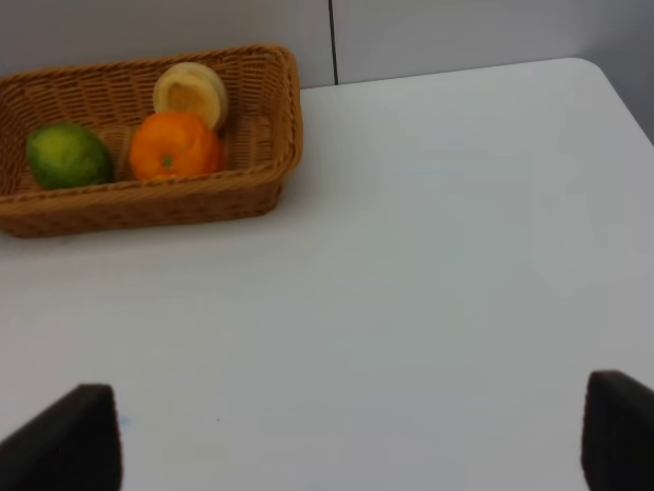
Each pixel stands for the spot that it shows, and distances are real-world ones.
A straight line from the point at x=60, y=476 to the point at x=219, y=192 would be 389 millimeters long.
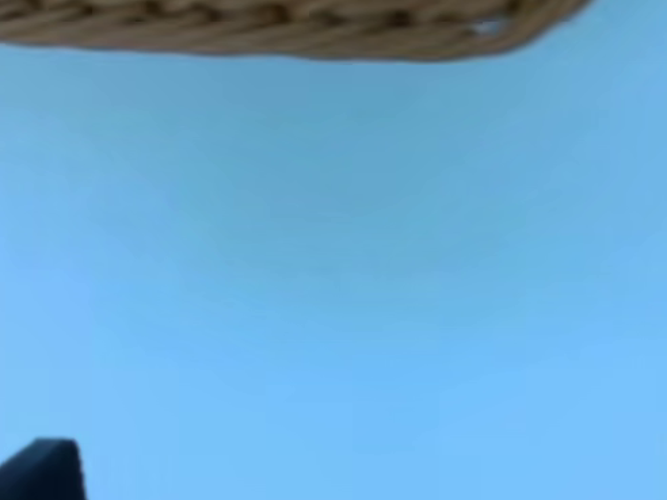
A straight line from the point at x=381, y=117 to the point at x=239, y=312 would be 72 millimeters long.
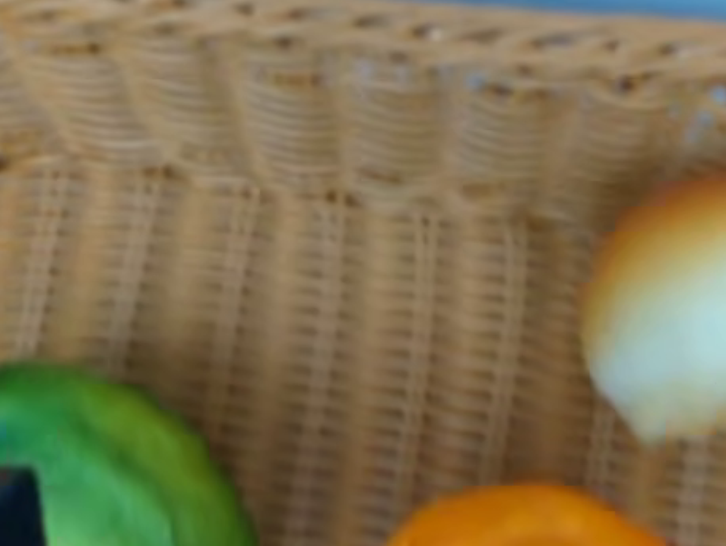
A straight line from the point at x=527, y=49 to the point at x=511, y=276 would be 66 millimeters long.
